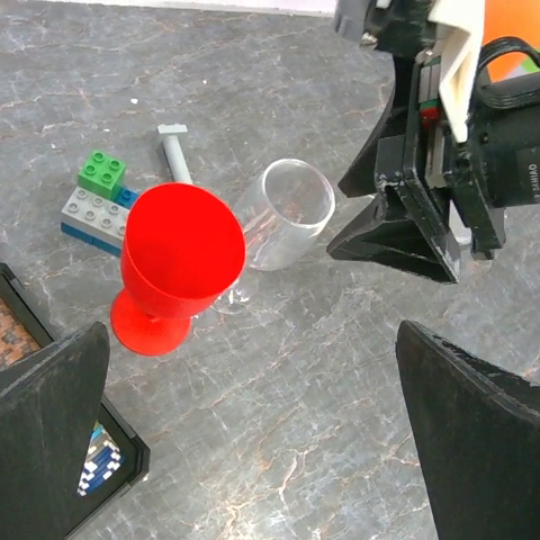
Would shifting the gripper slightly leftward, as seen by the camera, bring it nearer to the red plastic goblet? -> yes
To get the red plastic goblet farther from the gripper, should someone slide it right or left in the camera image? -> left
Is the grey bolt at (172,129)'s pixel x-coordinate greater than half the image width? -> no
